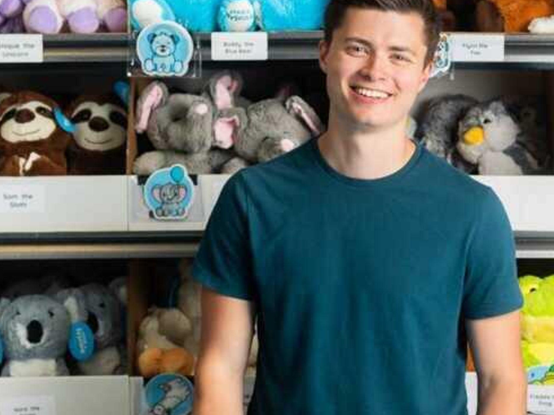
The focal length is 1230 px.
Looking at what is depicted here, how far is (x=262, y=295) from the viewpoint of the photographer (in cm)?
202

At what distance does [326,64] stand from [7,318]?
127cm

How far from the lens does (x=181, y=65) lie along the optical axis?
274 cm

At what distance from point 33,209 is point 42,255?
0.10 meters

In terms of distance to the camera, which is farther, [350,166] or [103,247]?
[103,247]

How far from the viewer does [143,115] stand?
2911mm

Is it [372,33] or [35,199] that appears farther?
[35,199]

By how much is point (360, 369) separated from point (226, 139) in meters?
1.06

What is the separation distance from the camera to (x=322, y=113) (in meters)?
3.02

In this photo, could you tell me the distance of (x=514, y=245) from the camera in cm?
230

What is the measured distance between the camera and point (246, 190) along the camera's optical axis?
205cm

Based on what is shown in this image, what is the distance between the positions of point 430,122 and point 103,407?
41.0 inches

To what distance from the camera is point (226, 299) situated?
2043 mm

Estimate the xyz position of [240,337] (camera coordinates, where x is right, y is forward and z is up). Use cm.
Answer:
(-6, 205, -22)

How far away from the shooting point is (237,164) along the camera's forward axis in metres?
2.91

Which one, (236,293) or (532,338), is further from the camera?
(532,338)

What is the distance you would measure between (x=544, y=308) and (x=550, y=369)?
150mm

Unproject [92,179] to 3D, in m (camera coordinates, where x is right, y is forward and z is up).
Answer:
(-0.41, 2.80, 0.06)

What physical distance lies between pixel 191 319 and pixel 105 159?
0.45 meters

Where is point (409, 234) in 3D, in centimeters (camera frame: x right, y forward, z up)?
(21, 198, -4)

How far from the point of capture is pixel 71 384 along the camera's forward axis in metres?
2.81
